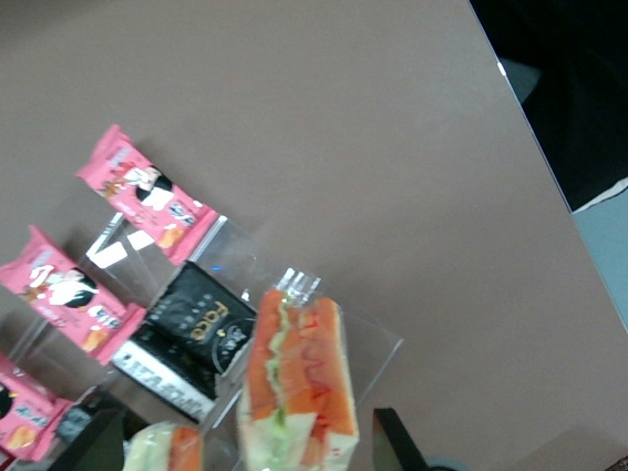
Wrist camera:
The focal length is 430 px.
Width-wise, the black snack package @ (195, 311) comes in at 6.7 cm.
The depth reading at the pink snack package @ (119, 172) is 35.3 cm.
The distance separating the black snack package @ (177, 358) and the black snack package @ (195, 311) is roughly 3.5 cm.
